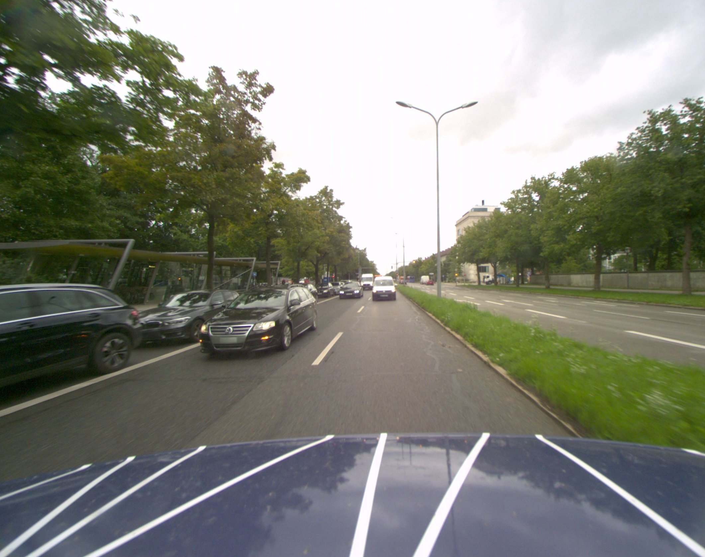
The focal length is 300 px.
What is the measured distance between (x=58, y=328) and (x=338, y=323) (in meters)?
7.85

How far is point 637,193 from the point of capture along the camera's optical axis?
1700 centimetres

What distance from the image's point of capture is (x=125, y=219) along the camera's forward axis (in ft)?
145

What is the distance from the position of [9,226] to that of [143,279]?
25062 millimetres

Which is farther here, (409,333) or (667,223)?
(667,223)

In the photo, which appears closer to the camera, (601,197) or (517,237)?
(601,197)

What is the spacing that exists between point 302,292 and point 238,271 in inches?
1204

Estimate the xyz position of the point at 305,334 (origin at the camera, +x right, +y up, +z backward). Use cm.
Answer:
(-123, -154, -851)

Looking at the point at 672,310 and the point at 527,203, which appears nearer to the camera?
the point at 672,310

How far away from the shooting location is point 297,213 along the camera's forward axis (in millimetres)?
21370

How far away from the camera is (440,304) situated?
43.3ft

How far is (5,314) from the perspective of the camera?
5.89 meters

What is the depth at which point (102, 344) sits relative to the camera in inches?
233

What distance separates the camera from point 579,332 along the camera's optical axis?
818 cm

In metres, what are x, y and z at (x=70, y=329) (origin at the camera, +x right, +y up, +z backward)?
(-4.44, -0.83, -5.36)

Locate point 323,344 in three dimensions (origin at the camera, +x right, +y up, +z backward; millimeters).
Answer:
(-702, -1732, -8021)

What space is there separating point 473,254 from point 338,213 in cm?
2764

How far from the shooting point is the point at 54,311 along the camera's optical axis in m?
6.63

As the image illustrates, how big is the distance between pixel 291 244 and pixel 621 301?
2381 cm

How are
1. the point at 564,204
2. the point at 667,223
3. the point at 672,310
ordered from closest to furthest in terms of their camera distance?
1. the point at 672,310
2. the point at 667,223
3. the point at 564,204

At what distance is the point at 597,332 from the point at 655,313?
7.97 metres

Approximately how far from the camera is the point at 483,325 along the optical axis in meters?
7.70

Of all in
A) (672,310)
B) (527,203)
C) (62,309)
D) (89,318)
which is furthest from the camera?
(527,203)
